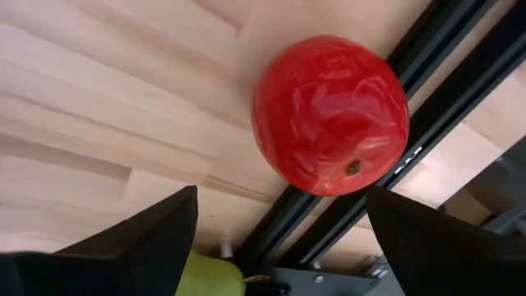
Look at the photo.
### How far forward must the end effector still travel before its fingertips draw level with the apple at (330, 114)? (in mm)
About 12 mm.

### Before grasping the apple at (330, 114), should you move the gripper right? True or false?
true

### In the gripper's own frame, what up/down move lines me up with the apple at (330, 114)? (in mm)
Up: 30 mm.

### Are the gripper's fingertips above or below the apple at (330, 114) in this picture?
Below.

